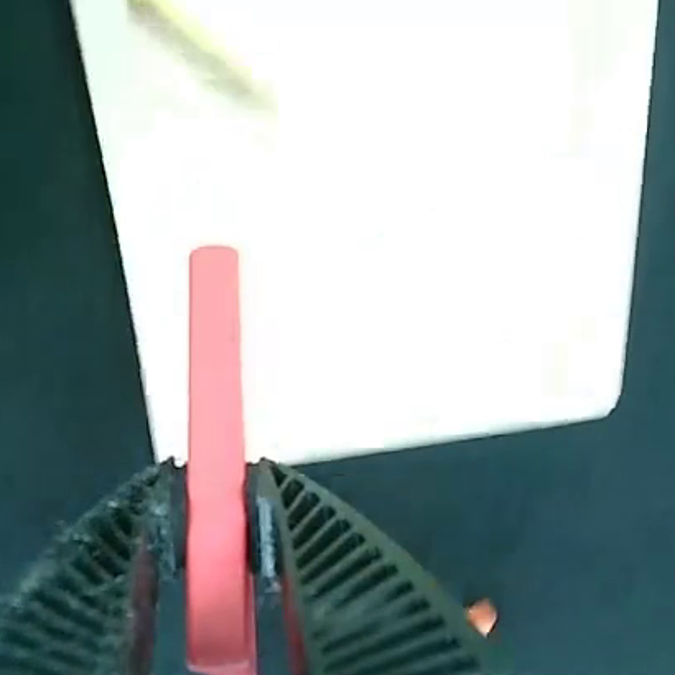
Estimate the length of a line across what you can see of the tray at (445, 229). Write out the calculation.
Actual size ~ 13.0 cm
Opposite edges: (117, 232), (636, 232)
Apparent size = 636 - 117 = 519 px
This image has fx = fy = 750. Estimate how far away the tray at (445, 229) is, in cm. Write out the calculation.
Distance = focal length * actual size / apparent size = 750 * 13.0 / 519 = 18.8 cm
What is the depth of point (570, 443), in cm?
21.6
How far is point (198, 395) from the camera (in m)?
0.142
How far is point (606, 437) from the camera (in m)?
0.217
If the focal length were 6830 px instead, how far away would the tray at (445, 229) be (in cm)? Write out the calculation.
Distance = focal length * actual size / apparent size = 6830 * 13.0 / 519 = 171.1 cm
